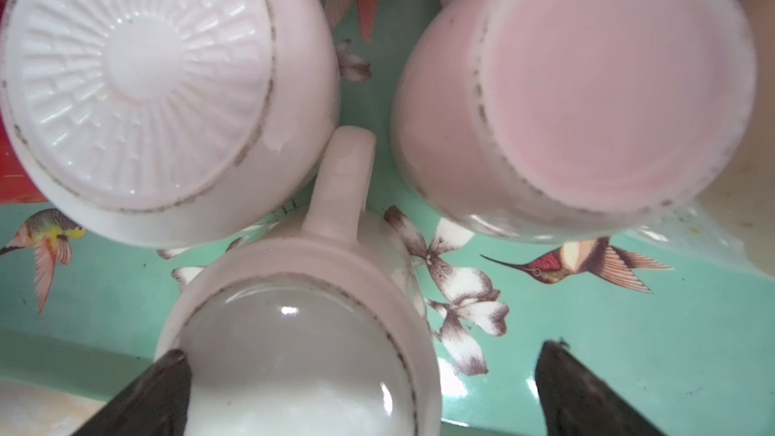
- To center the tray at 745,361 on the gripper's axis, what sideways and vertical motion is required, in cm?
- Go 17.6 cm to the right and 6.0 cm down.
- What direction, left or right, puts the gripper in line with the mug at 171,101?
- Pretty sure it's left.
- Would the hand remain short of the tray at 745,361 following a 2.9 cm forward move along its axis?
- Yes
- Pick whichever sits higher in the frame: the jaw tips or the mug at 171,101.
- The mug at 171,101 is higher in the frame.
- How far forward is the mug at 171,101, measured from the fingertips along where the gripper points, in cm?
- Roughly 2.6 cm ahead of the tips.
